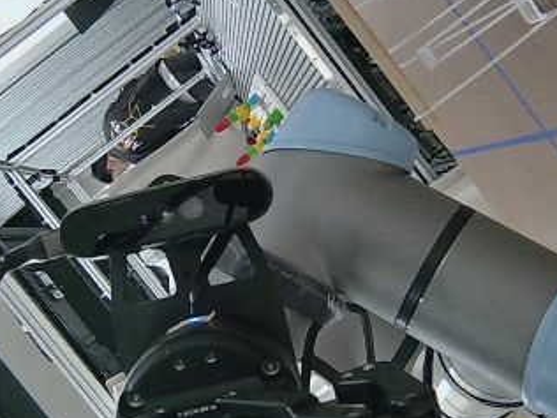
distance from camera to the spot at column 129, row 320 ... 13.6 inches
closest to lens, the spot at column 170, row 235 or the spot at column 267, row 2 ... the spot at column 170, row 235
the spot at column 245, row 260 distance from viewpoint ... 13.9 inches
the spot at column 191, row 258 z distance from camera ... 13.5 inches
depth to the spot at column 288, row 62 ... 89.8 inches
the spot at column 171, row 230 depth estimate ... 13.1 inches
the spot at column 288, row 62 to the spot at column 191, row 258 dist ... 78.2 inches
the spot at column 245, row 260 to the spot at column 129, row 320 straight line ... 2.2 inches
